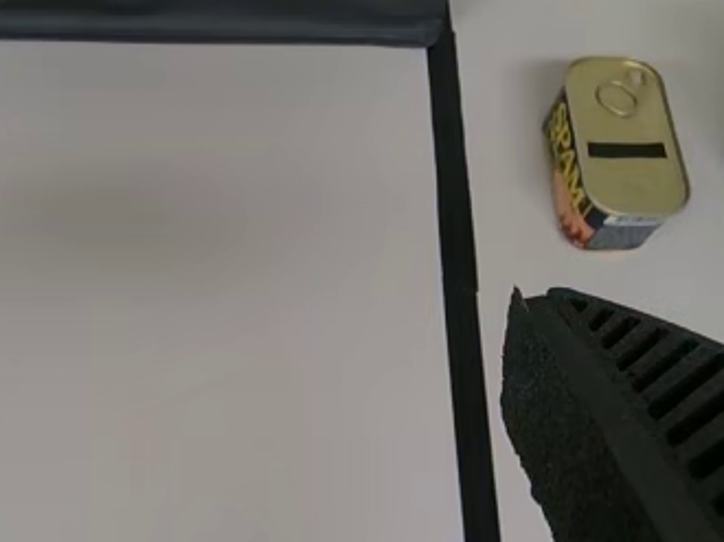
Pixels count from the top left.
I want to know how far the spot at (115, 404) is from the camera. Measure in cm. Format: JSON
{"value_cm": 43.2}
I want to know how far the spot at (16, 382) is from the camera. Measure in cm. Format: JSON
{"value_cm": 43.1}
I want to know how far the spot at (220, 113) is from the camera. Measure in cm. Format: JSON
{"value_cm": 50.9}
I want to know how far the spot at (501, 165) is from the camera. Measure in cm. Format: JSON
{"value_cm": 51.6}
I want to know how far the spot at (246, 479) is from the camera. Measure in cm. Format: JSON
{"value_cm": 42.5}
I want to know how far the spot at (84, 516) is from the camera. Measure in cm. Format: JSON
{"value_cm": 40.8}
